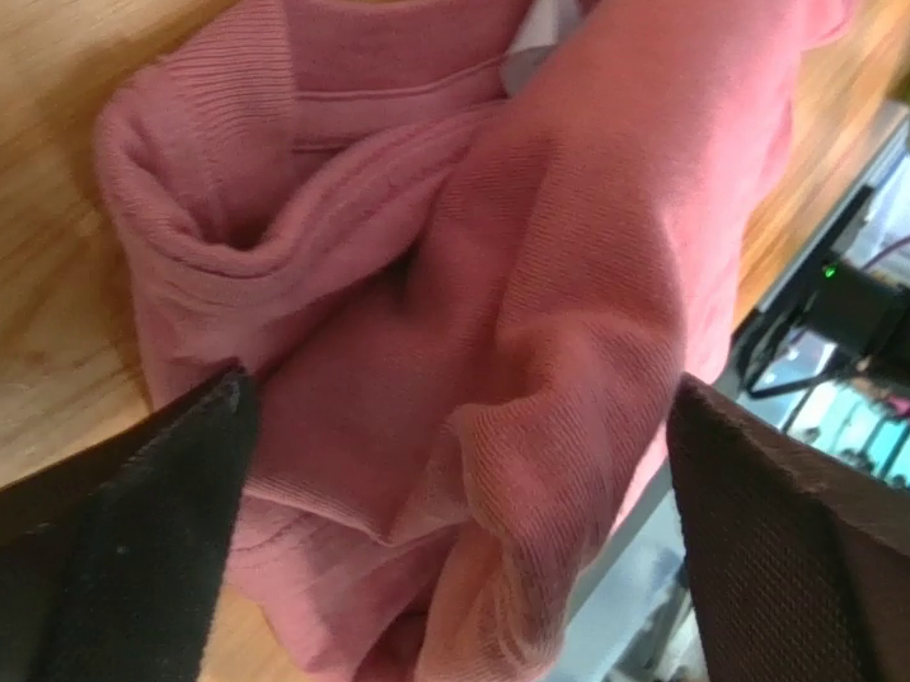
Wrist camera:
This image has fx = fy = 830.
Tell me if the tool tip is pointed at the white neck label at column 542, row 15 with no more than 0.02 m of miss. No.
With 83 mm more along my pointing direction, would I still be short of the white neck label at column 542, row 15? No.
